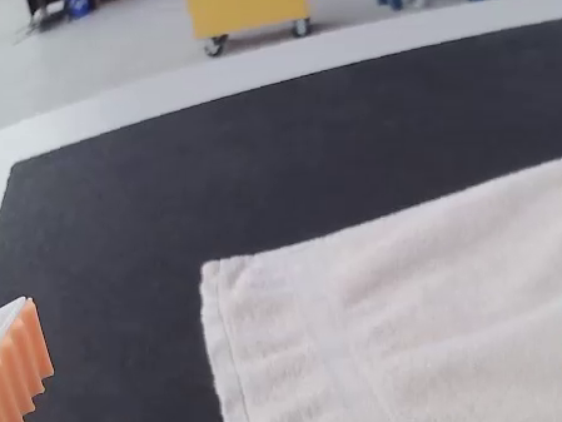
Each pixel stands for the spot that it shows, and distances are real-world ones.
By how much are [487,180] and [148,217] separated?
30.0 cm

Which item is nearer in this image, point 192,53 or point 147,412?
point 147,412

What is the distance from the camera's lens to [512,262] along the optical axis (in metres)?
0.444

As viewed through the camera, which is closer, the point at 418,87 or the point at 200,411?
the point at 200,411

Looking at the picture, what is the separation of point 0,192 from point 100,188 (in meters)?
0.168

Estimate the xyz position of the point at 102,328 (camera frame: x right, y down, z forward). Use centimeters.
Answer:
(-13.1, 8.5, 48.1)

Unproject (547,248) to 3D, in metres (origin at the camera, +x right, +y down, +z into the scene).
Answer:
(0.183, 0.026, 0.446)

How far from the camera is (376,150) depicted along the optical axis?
0.642 meters

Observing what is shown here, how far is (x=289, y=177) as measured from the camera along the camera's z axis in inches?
24.81

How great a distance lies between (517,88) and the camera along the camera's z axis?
715 mm

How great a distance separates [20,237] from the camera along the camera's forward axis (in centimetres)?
64.5

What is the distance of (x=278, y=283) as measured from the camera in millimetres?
483

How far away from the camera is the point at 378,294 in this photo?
447 millimetres

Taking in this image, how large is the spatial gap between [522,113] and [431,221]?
0.225 metres

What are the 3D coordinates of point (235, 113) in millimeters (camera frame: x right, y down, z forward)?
(-54, -115, 811)

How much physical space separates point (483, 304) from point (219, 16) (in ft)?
13.860

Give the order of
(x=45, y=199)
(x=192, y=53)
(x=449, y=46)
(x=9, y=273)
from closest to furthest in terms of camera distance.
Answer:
1. (x=9, y=273)
2. (x=45, y=199)
3. (x=449, y=46)
4. (x=192, y=53)

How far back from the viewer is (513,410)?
333 mm

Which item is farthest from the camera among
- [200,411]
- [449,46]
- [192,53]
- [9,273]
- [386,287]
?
[192,53]

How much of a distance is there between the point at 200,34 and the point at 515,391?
14.231 ft

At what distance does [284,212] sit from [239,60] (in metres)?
0.509

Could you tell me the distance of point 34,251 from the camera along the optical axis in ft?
2.004

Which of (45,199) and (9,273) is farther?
(45,199)
